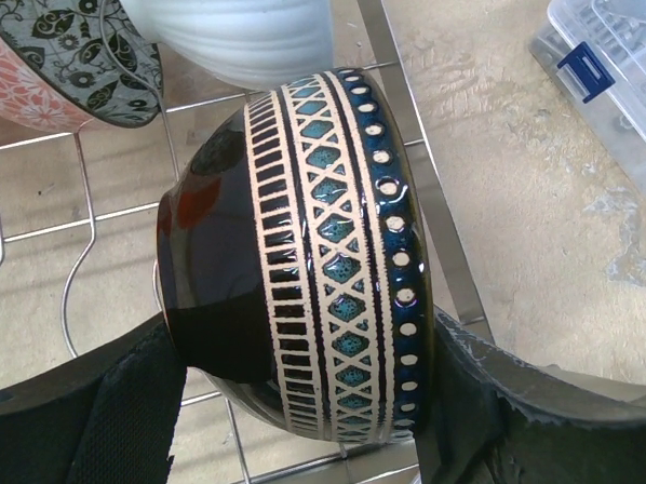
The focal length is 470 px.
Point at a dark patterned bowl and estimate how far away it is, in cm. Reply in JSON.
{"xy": [296, 292], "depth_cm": 9.7}
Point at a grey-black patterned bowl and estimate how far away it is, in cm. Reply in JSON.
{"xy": [39, 2], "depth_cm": 13.5}
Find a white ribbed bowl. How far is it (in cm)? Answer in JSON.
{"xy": [239, 16], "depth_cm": 14.0}
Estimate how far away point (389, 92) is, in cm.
26.4
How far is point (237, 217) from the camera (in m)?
0.102
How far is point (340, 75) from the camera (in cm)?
11.5
